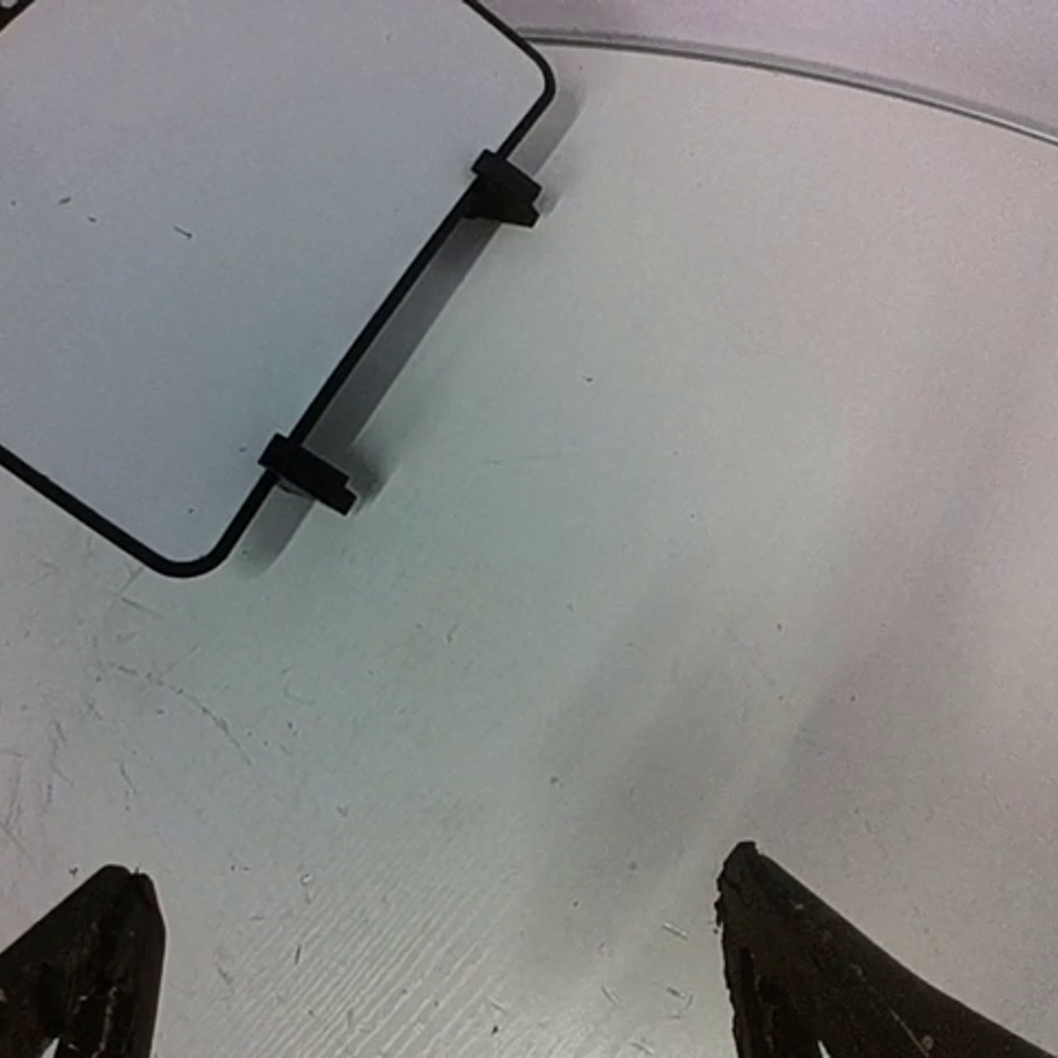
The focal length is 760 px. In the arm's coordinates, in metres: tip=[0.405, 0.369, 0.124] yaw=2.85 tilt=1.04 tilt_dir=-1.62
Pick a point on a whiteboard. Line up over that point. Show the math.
Whiteboard: at (122, 252)
Going straight down, the gripper lands at: (606, 918)
Offset right in the picture ≈ -0.130 m
Offset up in the picture ≈ 0.215 m
Picture right, in the arm's axes = (cos(yaw), sin(yaw)) = (cos(2.85), sin(2.85)) = (-0.958, 0.287)
Picture up, in the arm's axes = (-sin(yaw), cos(yaw)) = (-0.287, -0.958)
Move = offset right × picture right + offset up × picture up = -0.130 × (-0.958, 0.287) + 0.215 × (-0.287, -0.958) = (0.063, -0.243) m
Target = tip + move = (0.405, 0.369) + (0.063, -0.243) = (0.468, 0.126) m
Length of the move = √(0.063² + (-0.243)²) = 0.251 m
Lined up to begin with (within 0.02 m)? 0.251 ≥ 0.02, so no
